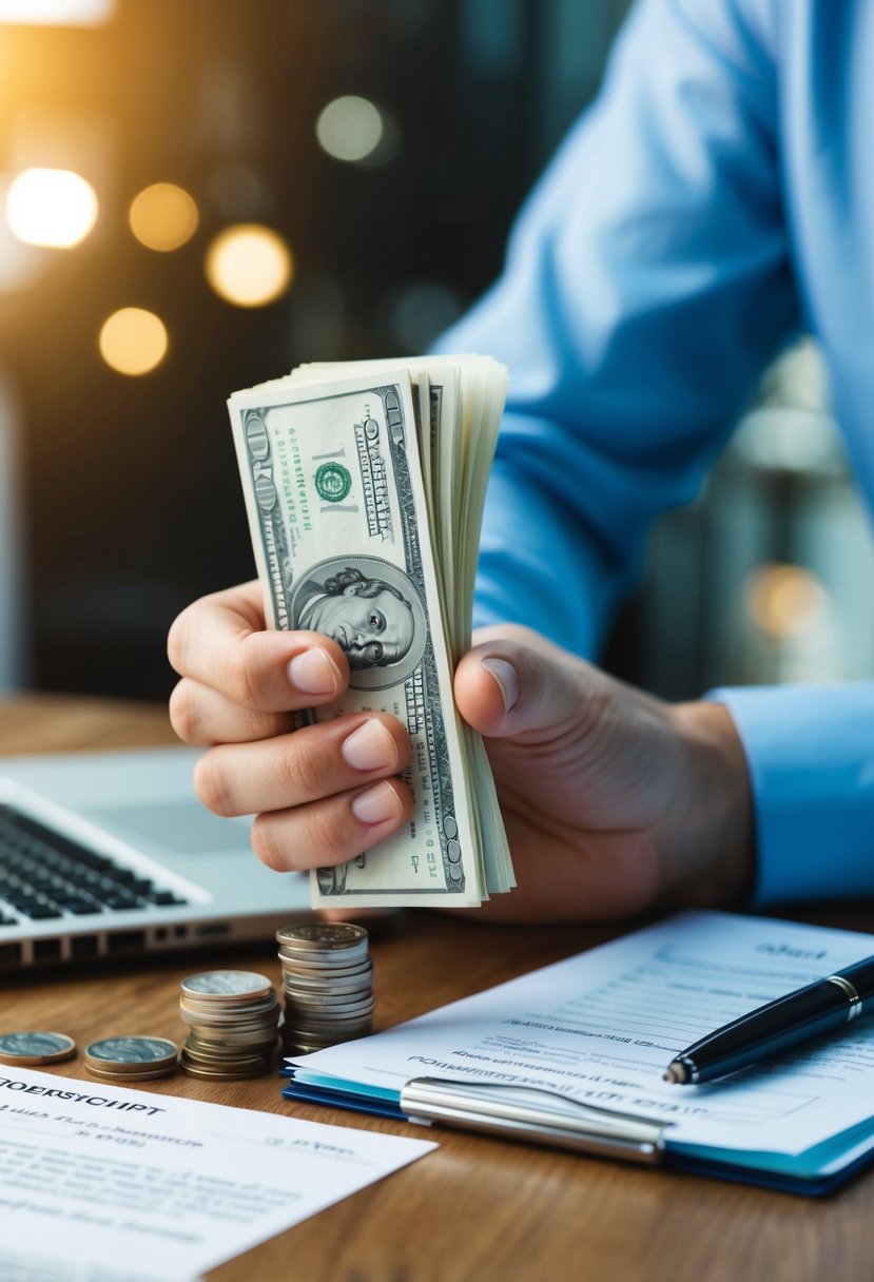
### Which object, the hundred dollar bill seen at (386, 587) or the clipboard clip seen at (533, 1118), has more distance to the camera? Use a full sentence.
Of the pair the hundred dollar bill seen at (386, 587) and the clipboard clip seen at (533, 1118), the one farther out is the hundred dollar bill.

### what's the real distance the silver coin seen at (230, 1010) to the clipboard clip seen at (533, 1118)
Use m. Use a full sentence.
The silver coin seen at (230, 1010) and the clipboard clip seen at (533, 1118) sit about 0.096m from each other.

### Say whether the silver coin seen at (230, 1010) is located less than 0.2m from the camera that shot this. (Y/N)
N.

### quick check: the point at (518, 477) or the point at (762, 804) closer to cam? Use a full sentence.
Checking the point at (518, 477) against the point at (762, 804), the one with less depth is the point at (762, 804).

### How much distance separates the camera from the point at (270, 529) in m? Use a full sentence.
Along the camera's viewing axis, the point at (270, 529) is 0.647m out.

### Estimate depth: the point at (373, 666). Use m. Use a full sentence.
The camera is separated from the point at (373, 666) by 0.630m.

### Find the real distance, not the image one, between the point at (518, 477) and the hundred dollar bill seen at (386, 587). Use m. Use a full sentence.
The distance from the point at (518, 477) to the hundred dollar bill seen at (386, 587) is 0.284m.

